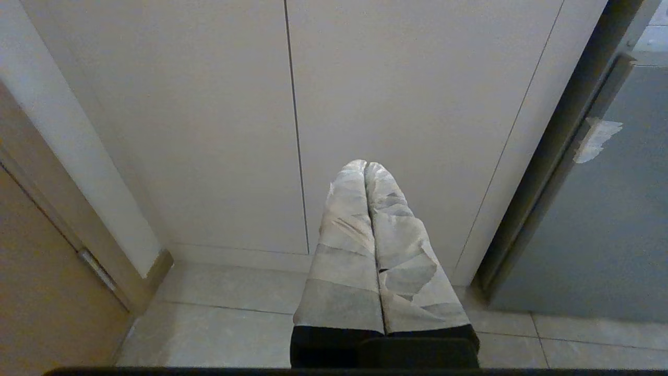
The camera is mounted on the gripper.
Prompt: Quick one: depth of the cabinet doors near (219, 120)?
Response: 80.0 cm

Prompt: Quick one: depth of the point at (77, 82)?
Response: 76.7 cm

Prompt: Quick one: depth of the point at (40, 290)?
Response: 76.1 cm

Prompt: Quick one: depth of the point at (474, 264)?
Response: 109.9 cm

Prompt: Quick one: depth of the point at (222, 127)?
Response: 81.1 cm

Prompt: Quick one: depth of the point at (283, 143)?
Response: 82.7 cm

